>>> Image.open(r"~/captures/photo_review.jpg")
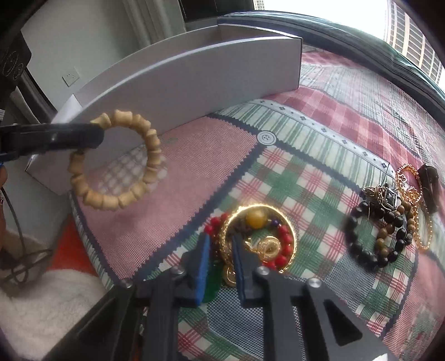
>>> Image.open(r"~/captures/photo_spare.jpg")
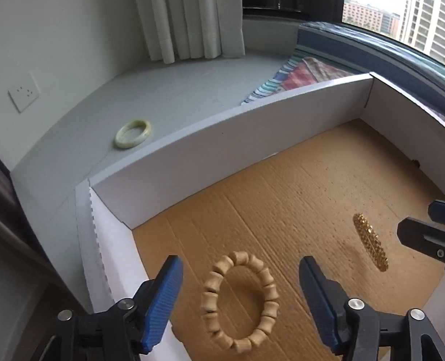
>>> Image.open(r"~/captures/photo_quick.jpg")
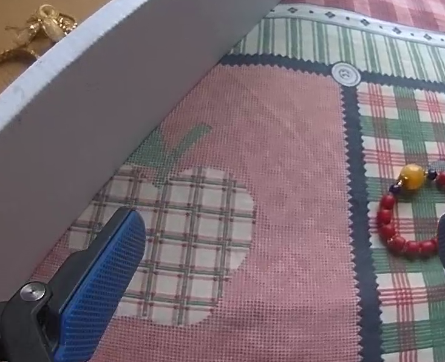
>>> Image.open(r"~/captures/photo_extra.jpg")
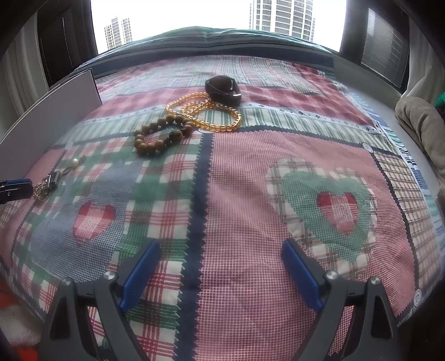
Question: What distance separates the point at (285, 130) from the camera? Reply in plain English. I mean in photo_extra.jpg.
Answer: Depth: 19.1 cm.

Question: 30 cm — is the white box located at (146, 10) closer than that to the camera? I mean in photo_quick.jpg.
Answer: Yes.

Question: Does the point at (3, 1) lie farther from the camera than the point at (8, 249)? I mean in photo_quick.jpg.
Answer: Yes.

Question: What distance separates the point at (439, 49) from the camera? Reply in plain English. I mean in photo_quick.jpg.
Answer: Looks like 28.4 cm.

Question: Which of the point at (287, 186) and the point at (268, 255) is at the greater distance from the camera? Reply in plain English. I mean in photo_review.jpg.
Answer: The point at (287, 186) is further.

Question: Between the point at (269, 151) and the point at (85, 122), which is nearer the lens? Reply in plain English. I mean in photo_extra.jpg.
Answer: The point at (269, 151) is closest.

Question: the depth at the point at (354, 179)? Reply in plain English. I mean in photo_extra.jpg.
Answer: That's 14.6 cm.

